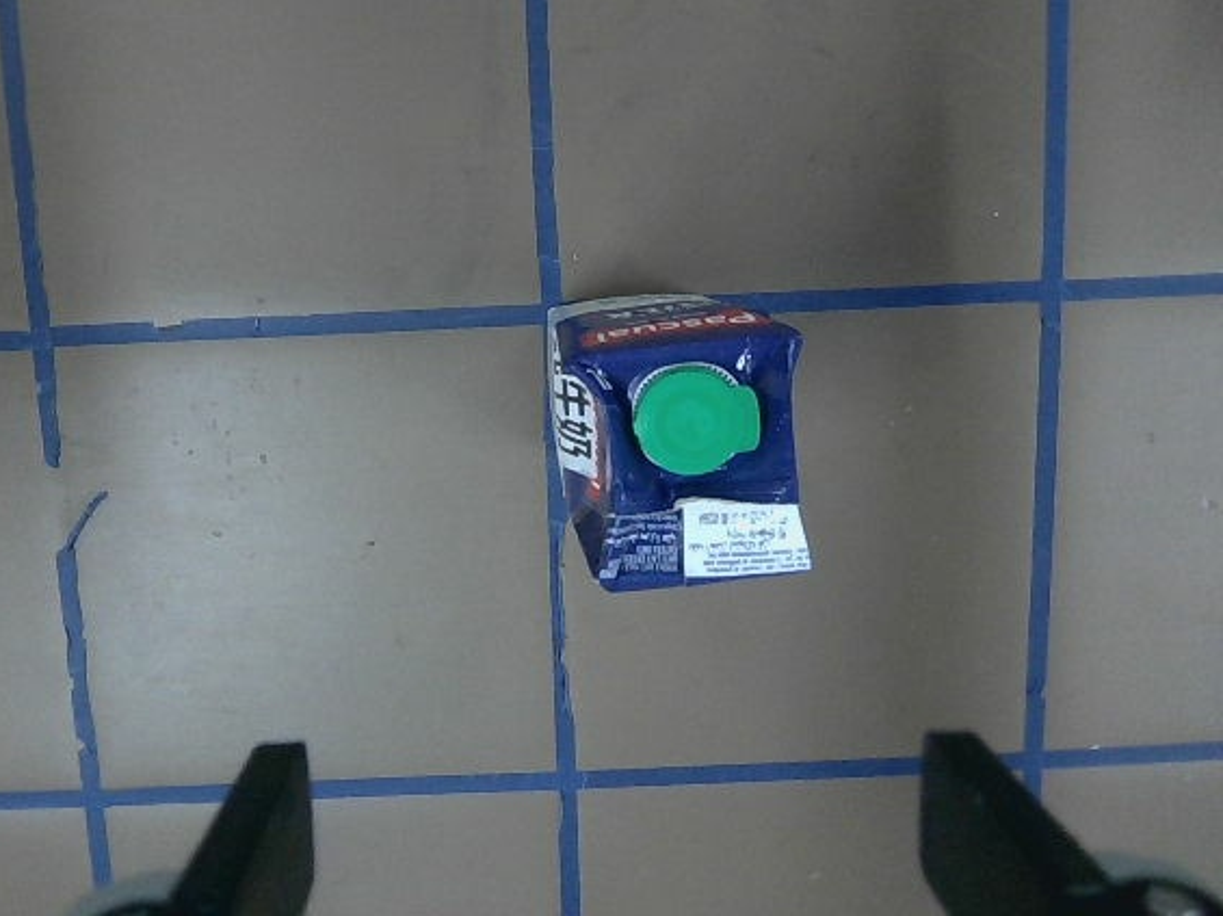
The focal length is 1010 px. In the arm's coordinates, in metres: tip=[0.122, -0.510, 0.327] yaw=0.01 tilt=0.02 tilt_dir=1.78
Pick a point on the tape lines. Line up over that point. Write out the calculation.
Tape lines: at (535, 94)
Spot straight below the gripper: (575, 525)
Error right in the image: about -0.010 m
Error up in the image: about 0.171 m
Image right, in the arm's axes = (cos(yaw), sin(yaw)) = (cos(0.01), sin(0.01)) = (1.000, 0.010)
Image up, in the arm's axes = (-sin(yaw), cos(yaw)) = (-0.010, 1.000)
Move = error right * image right + error up * image up = -0.010 * (1.000, 0.010) + 0.171 * (-0.010, 1.000) = (-0.012, 0.171) m
New position = tip + move = (0.122, -0.510) + (-0.012, 0.171) = (0.110, -0.339) m
Distance to move = sqrt((-0.012)^2 + 0.171^2) = 0.171 m
Lined up before the move (within 0.02 m)? 0.171 >= 0.02, so no
